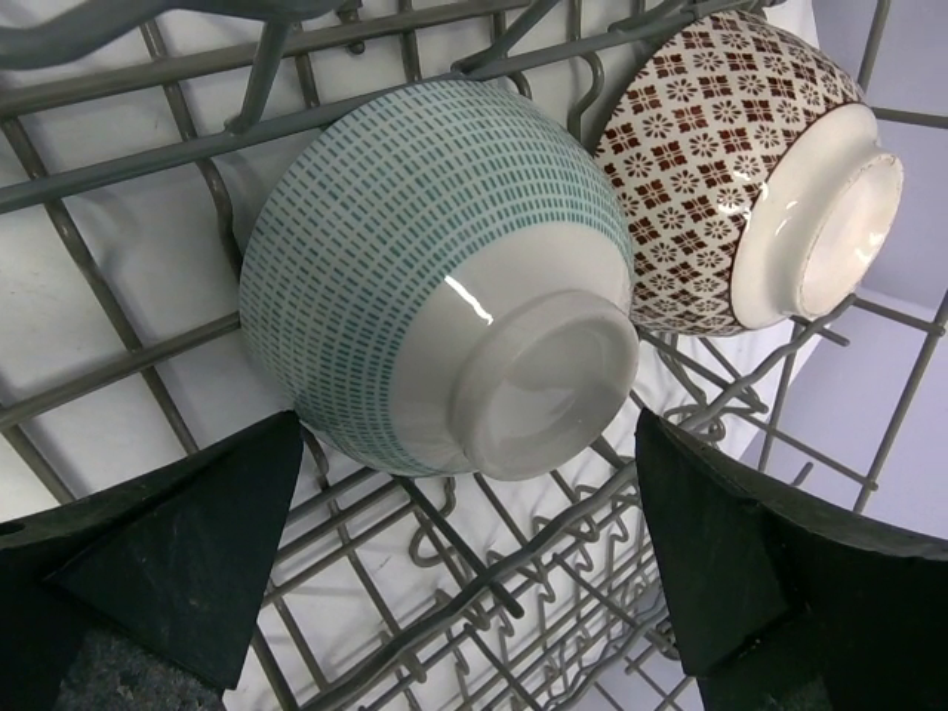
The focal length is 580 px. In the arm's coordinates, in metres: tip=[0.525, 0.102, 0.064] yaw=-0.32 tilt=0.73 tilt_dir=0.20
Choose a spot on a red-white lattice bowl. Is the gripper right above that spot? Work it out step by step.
Red-white lattice bowl: pixel (745, 163)
Spot straight below the gripper: (464, 424)
Error right in the picture ≈ 0.094 m
Error up in the picture ≈ 0.054 m
Picture right, in the arm's axes = (cos(yaw), sin(yaw)) = (cos(-0.32), sin(-0.32)) = (0.949, -0.315)
Picture up, in the arm's axes = (-sin(yaw), cos(yaw)) = (0.315, 0.949)
Move = error right × picture right + error up × picture up = 0.094 × (0.949, -0.315) + 0.054 × (0.315, 0.949) = (0.106, 0.022) m
Target = tip + move = (0.525, 0.102) + (0.106, 0.022) = (0.631, 0.124) m
Distance to move = √(0.106² + 0.022²) = 0.108 m
Lined up (within 0.02 m)? 0.108 ≥ 0.02, so no
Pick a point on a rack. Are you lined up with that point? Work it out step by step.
Rack: pixel (603, 563)
Spot straight below the gripper: (464, 424)
Error right in the picture ≈ 0.136 m
Error up in the picture ≈ -0.204 m
Picture right, in the arm's axes = (cos(yaw), sin(yaw)) = (cos(-0.32), sin(-0.32)) = (0.949, -0.315)
Picture up, in the arm's axes = (-sin(yaw), cos(yaw)) = (0.315, 0.949)
Move = error right × picture right + error up × picture up = 0.136 × (0.949, -0.315) + (-0.204) × (0.315, 0.949) = (0.065, -0.236) m
Target = tip + move = (0.525, 0.102) + (0.065, -0.236) = (0.590, -0.134) m
Distance to move = √(0.065² + (-0.236)²) = 0.245 m
Lined up (within 0.02 m)? 0.245 ≥ 0.02, so no
